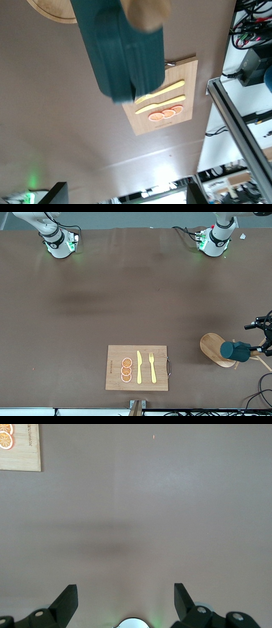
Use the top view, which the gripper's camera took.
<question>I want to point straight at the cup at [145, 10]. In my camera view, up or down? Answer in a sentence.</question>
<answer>I'd say up.</answer>
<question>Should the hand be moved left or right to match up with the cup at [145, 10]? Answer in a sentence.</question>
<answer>For the cup at [145, 10], it's right.</answer>
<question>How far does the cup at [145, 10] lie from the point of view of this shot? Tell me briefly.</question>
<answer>105 millimetres, roughly.</answer>
